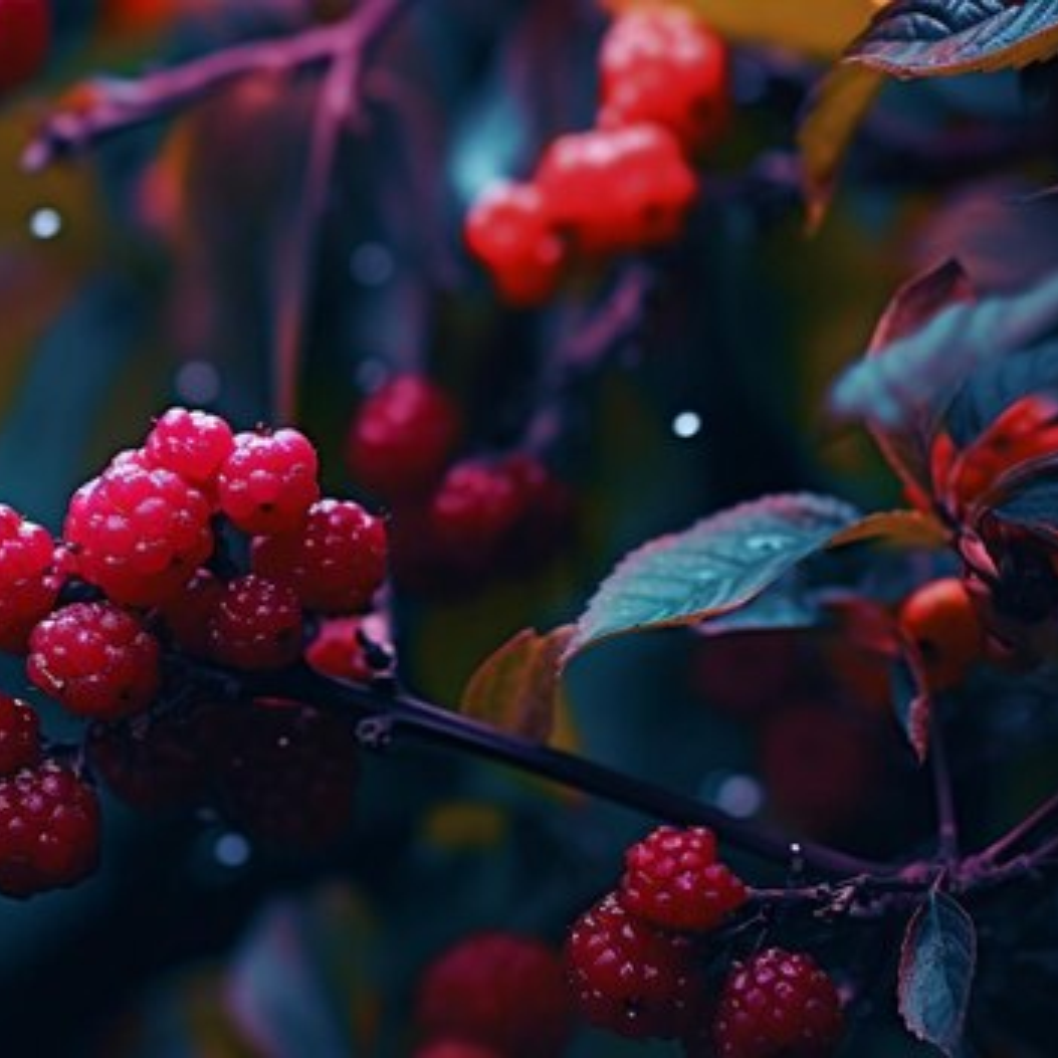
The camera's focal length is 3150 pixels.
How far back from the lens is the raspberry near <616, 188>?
About 36.6 centimeters.
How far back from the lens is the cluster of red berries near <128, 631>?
About 29.2 centimeters.
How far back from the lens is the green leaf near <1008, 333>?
About 25.6 centimeters.
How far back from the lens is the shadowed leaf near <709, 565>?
About 30.5 centimeters.
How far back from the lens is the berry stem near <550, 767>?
About 30.4 centimeters.
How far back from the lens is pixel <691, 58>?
About 37.0 centimeters.
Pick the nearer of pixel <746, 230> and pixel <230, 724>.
Pixel <230, 724> is in front.
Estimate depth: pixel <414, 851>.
That's 39.9 centimeters.
